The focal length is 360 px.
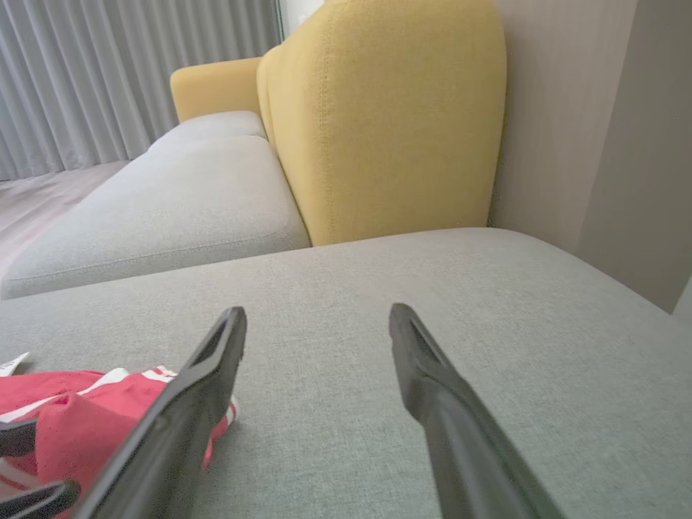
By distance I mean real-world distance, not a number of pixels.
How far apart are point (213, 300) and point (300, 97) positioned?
373 mm

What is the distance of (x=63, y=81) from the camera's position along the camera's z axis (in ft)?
9.871

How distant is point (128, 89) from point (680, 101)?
3.856 m

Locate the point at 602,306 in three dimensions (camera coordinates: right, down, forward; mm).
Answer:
(225, 42, 326)

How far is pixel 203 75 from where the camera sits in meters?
2.507

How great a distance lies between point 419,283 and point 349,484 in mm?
218

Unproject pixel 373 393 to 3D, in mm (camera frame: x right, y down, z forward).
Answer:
(19, 93, 243)

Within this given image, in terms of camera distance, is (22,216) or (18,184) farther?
(18,184)

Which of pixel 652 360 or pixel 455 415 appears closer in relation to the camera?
pixel 455 415

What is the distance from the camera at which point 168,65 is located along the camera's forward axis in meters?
3.191

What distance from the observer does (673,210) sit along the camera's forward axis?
48.3 cm

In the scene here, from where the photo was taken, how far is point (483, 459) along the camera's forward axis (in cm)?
6.2

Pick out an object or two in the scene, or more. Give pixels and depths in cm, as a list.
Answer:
- mustard-yellow upholstered backrest [384,122]: 52.6 cm

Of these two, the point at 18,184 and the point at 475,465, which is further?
the point at 18,184

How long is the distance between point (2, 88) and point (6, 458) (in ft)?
14.063

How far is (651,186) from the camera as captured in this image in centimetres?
46.2

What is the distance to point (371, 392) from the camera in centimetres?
24.4

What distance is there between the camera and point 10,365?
0.265 metres
